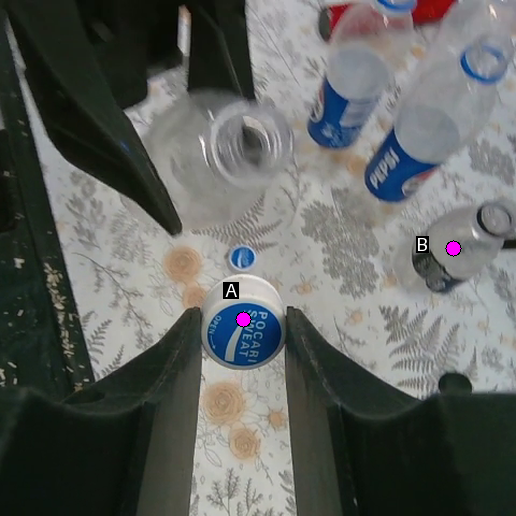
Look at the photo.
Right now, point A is 12 millimeters from the gripper tips.
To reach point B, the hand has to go right.
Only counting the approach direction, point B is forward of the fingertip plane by 162 millimeters.
